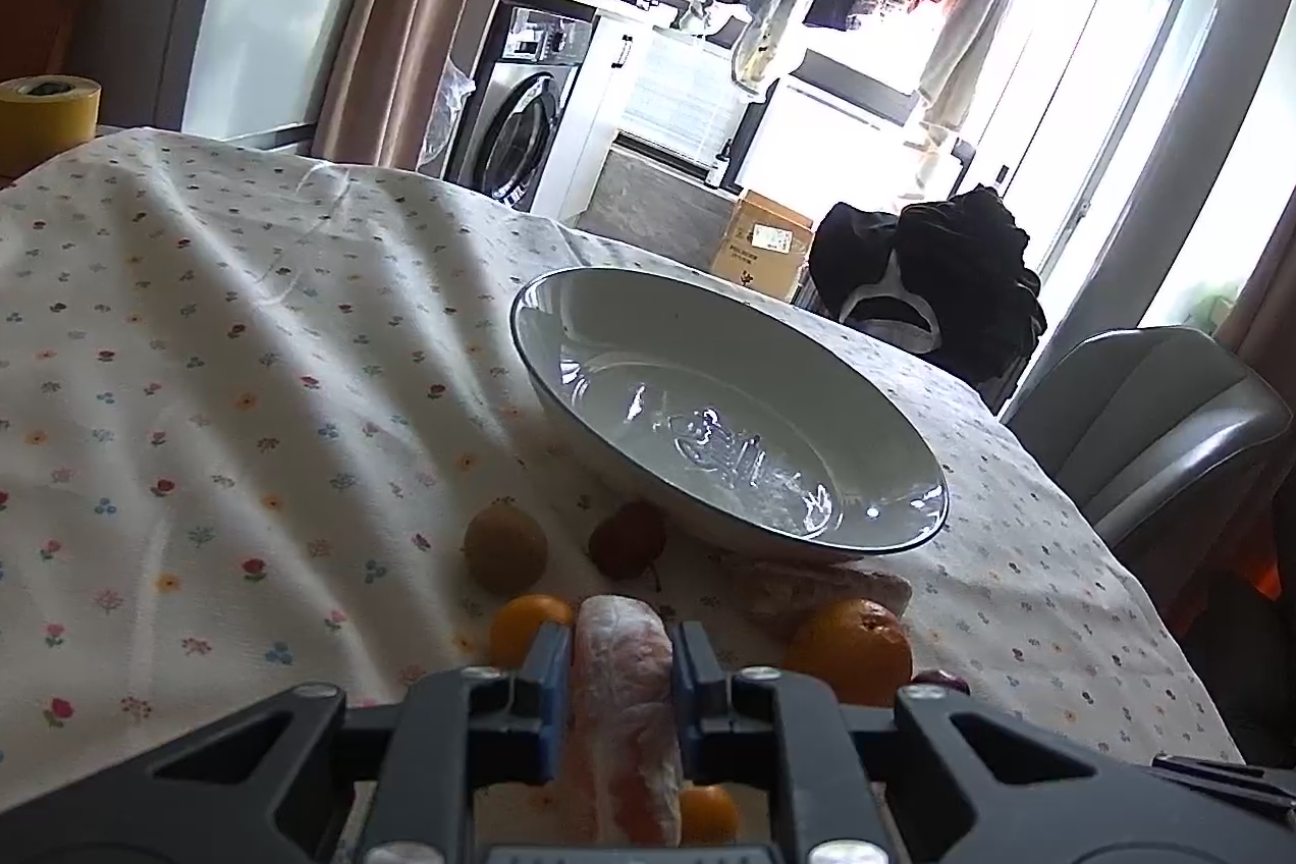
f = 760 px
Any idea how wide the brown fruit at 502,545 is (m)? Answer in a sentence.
Side to side, the width of the brown fruit at 502,545 is about 0.027 metres.
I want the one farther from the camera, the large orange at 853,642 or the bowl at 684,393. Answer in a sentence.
Measured from the camera, the farther of the large orange at 853,642 and the bowl at 684,393 is the bowl.
